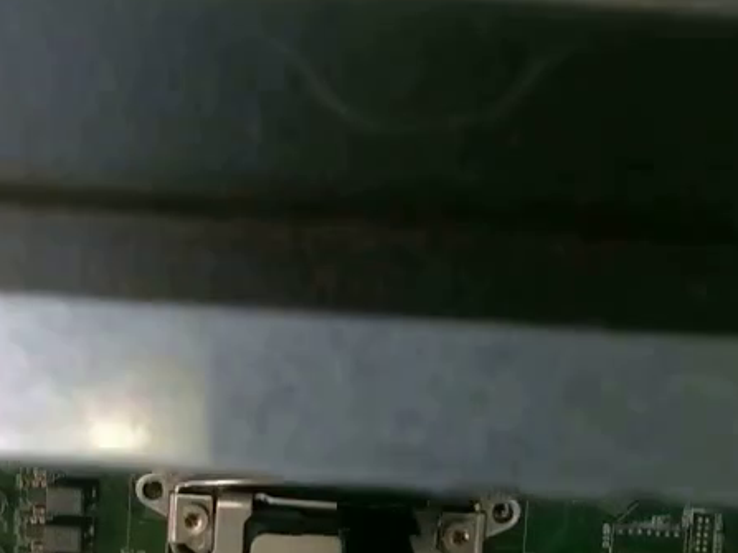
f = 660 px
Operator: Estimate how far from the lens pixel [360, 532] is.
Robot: Seen from the camera, pixel [360, 532] lies at a depth of 5.8 in.
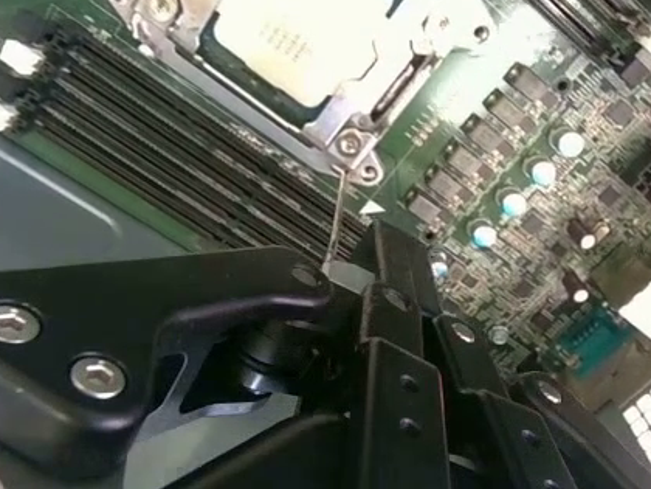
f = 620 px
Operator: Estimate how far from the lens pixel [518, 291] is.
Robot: Seen from the camera, pixel [518, 291] lies at a depth of 9.2 in.
